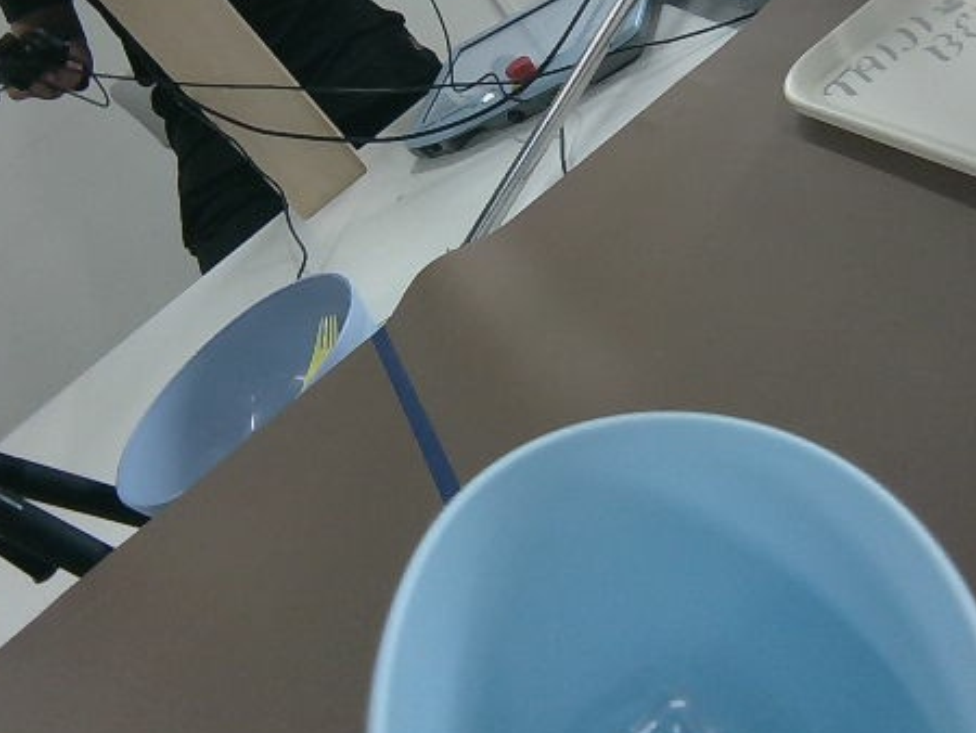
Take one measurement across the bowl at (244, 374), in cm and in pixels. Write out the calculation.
Physical size ≈ 19.3 cm
Edges: (117, 484), (350, 286)
Apparent size = √((350 - 117)² + (484 - 286)²) = 306 px
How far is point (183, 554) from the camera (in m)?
0.522
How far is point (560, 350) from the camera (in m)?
0.466
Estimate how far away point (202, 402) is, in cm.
72.4
